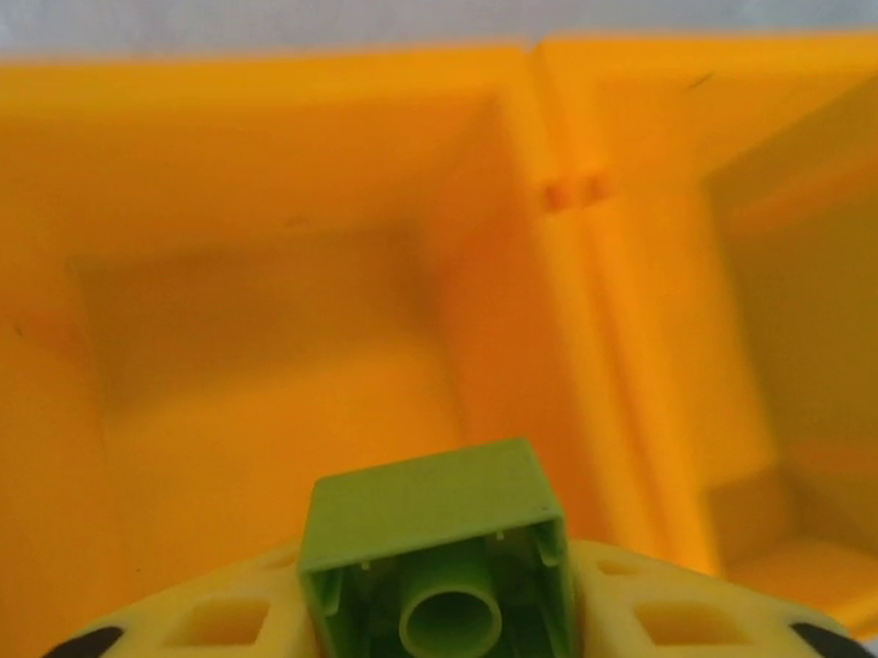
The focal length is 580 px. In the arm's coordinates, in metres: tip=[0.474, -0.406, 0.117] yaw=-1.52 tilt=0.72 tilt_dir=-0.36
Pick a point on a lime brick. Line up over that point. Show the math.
Lime brick: pixel (430, 512)
Spot straight below the gripper: (455, 566)
Error right in the picture ≈ -0.011 m
Error up in the picture ≈ 0.011 m
Picture right, in the arm's axes = (cos(yaw), sin(yaw)) = (cos(-1.52), sin(-1.52)) = (0.051, -0.999)
Picture up, in the arm's axes = (-sin(yaw), cos(yaw)) = (0.999, 0.051)
Move = error right · picture right + error up · picture up = -0.011 · (0.051, -0.999) + 0.011 · (0.999, 0.051) = (0.010, 0.012) m
New position = tip + move = (0.474, -0.406) + (0.010, 0.012) = (0.484, -0.394) m
Distance to move = √(0.010² + 0.012²) = 0.016 m
Lined up to begin with (within 0.02 m)? 0.016 < 0.02, so yes
